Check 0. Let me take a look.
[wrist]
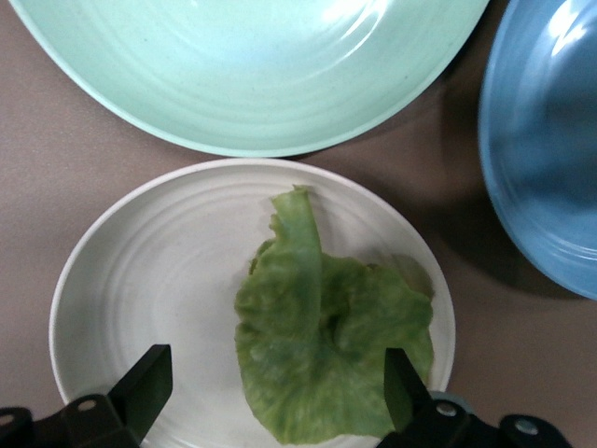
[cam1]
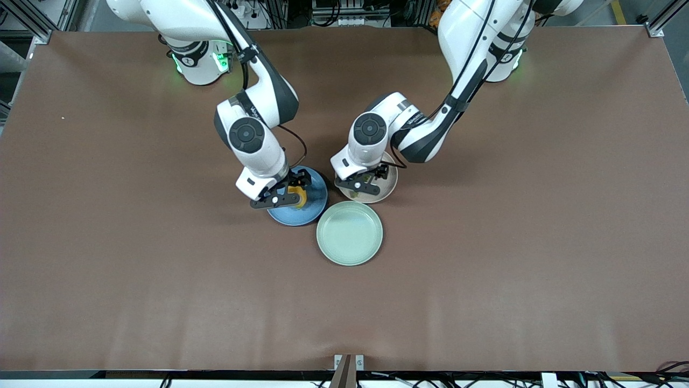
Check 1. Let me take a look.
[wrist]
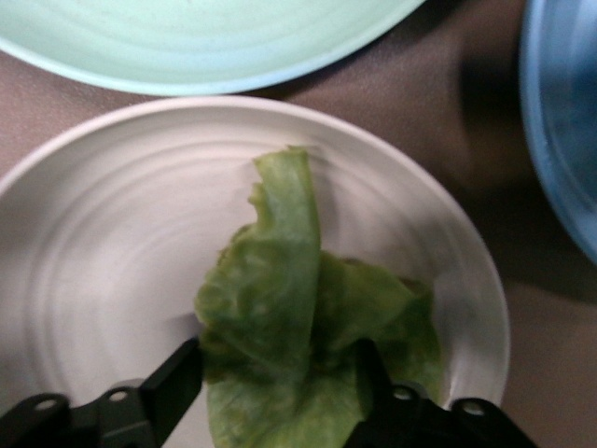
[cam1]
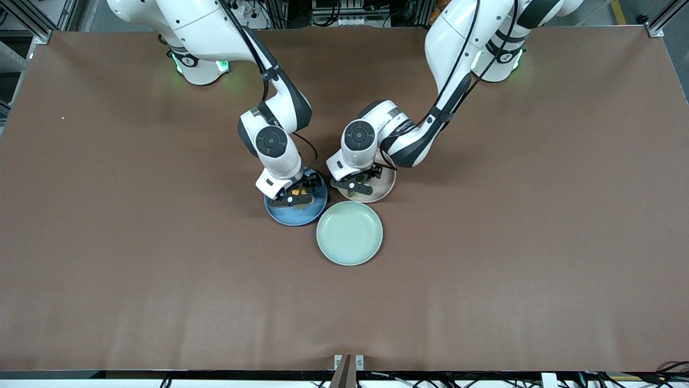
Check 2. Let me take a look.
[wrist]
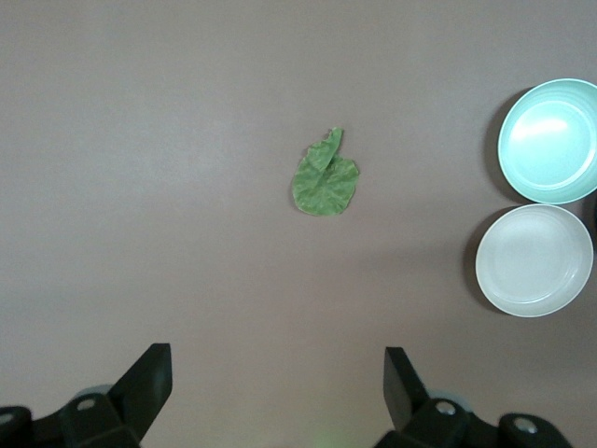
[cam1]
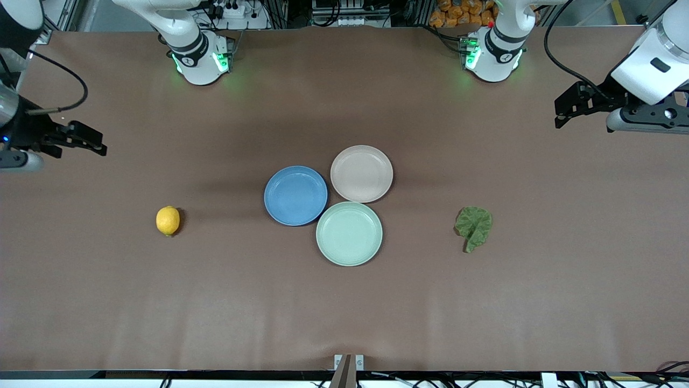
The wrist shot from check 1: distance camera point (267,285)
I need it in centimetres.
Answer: 12.2 cm
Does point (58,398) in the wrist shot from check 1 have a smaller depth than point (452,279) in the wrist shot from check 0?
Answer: yes
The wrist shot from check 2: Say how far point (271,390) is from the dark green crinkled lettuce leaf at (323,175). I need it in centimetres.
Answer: 40.8 cm
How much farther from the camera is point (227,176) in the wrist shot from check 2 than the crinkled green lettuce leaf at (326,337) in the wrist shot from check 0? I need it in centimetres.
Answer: 42.7 cm
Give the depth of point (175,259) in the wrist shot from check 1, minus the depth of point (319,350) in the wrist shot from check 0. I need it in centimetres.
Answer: -5.7 cm
